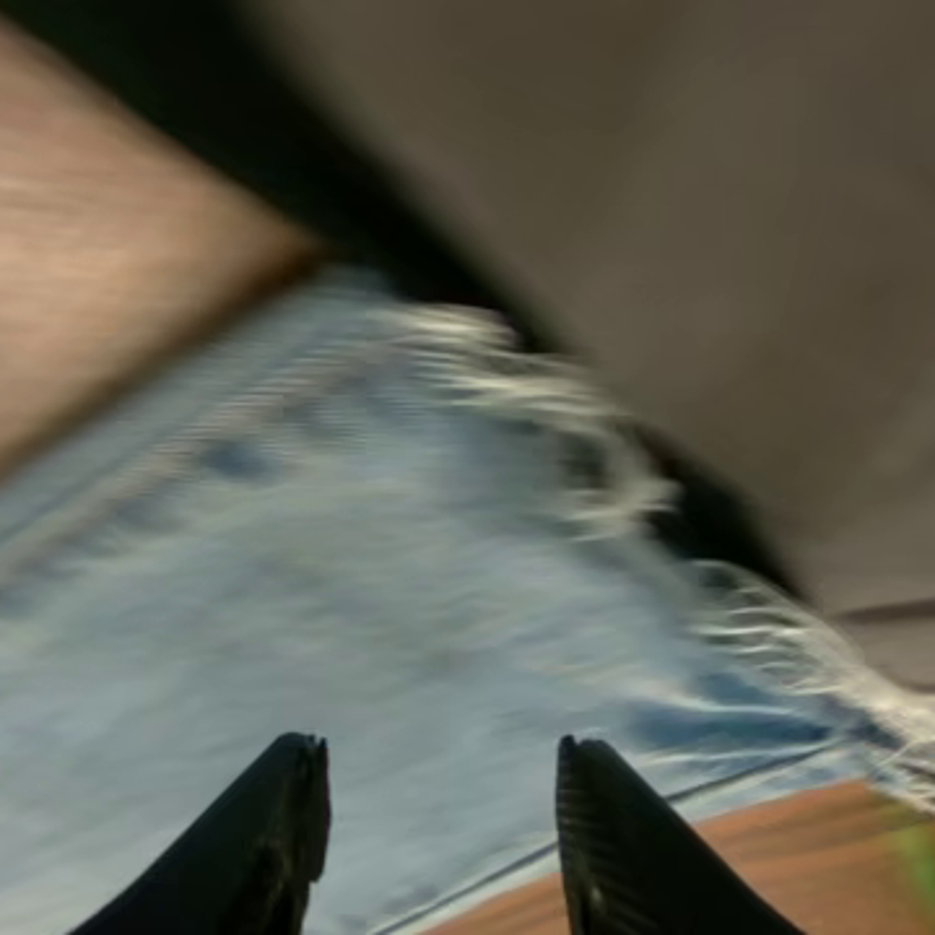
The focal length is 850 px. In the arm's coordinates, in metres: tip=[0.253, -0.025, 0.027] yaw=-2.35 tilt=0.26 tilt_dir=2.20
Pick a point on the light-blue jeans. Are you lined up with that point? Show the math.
Light-blue jeans: pixel (307, 549)
Spot straight below the gripper: (453, 541)
Offset right in the image ≈ -0.022 m
Offset up in the image ≈ -0.003 m
Image right, in the arm's axes = (cos(yaw), sin(yaw)) = (cos(-2.35), sin(-2.35)) = (-0.703, -0.711)
Image up, in the arm's axes = (-sin(yaw), cos(yaw)) = (0.711, -0.703)
Move = offset right * image right + offset up * image up = -0.022 * (-0.703, -0.711) + (-0.003) * (0.711, -0.703) = (0.013, 0.018) m
Target = tip + move = (0.253, -0.025) + (0.013, 0.018) = (0.266, -0.007) m
Distance to move = sqrt(0.013^2 + 0.018^2) = 0.022 m
Lined up (within 0.02 m)? 0.022 >= 0.02, so no
